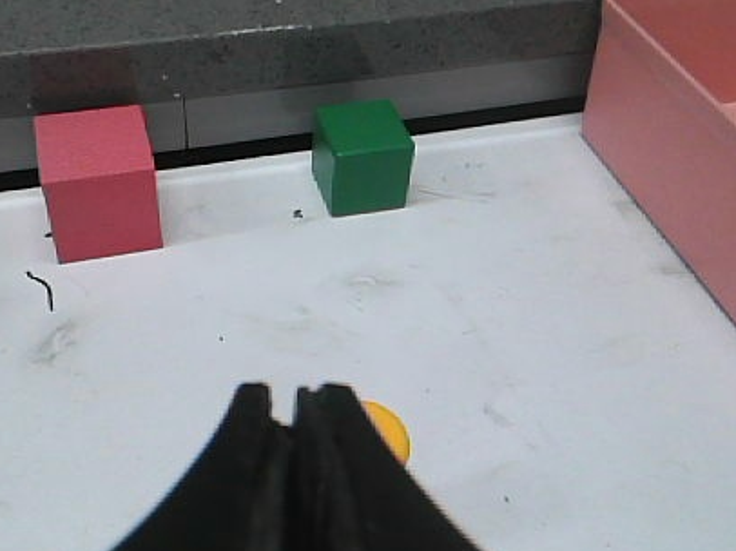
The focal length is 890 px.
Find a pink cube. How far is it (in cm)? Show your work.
Position in the image: (95, 158)
Edges: (88, 111), (109, 254)
Apparent span = sqrt((109 - 88)**2 + (254 - 111)**2) = 145 px
Physical span ~ 8.2 cm
Depth = focal length * physical span / apparent span = 890 * 8.2 / 145 = 50.3 cm
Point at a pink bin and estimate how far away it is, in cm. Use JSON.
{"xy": [711, 115], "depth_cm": 46.5}
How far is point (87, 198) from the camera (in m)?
0.474
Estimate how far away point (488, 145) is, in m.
0.595
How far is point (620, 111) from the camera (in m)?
0.548
